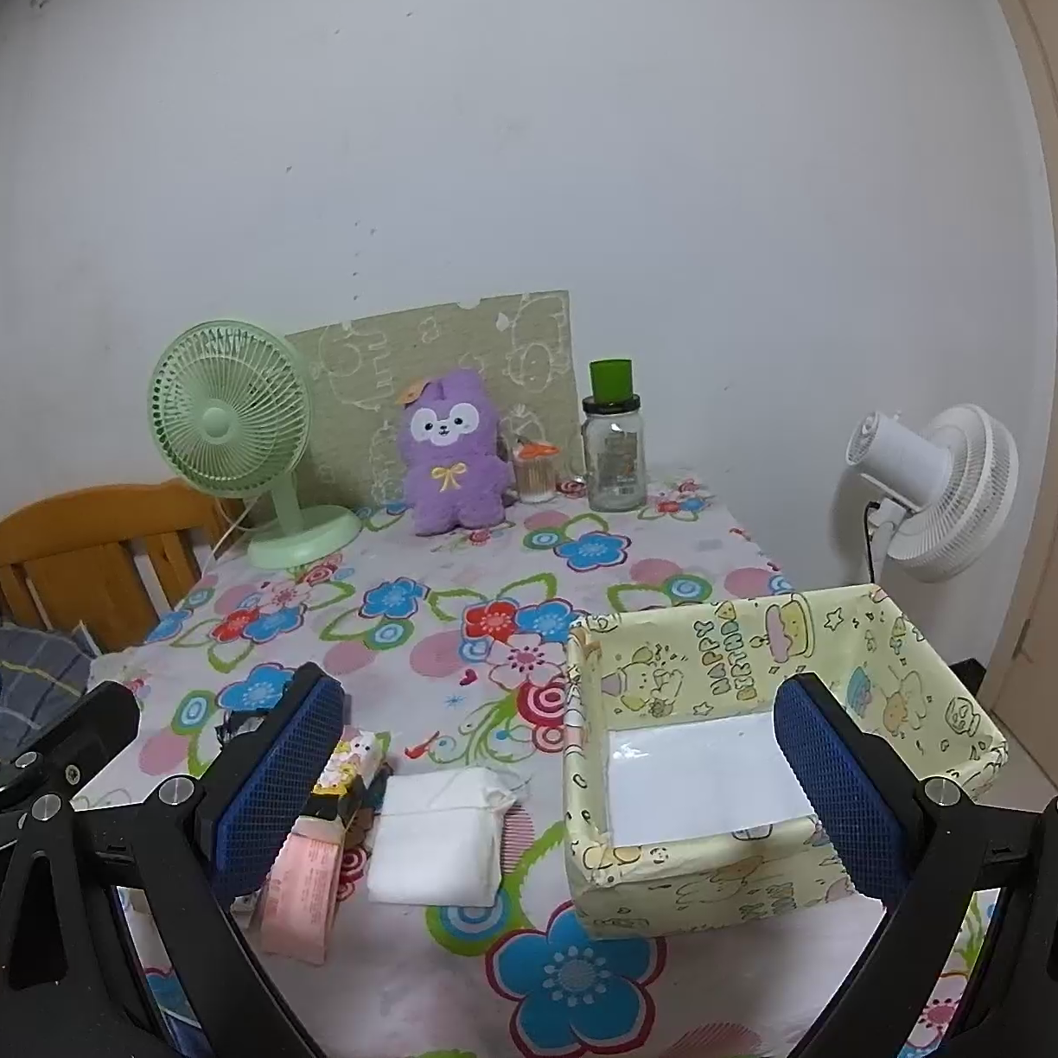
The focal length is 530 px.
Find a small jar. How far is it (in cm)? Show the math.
Pixel: (612, 431)
Edges: (607, 359), (618, 511)
Size in the image = sqrt((618 - 607)^2 + (511 - 359)^2) = 152 px
Actual size: about 19.4 cm
Distance from the camera = focal length * actual size / size in the image = 530 * 19.4 / 152 = 67.6 cm
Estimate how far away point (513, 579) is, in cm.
55.6
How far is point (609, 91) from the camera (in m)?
0.58
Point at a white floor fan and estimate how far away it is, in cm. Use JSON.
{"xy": [948, 482], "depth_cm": 63.7}
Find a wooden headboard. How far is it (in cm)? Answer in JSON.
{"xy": [122, 521], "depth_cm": 73.9}
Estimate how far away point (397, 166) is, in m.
0.61
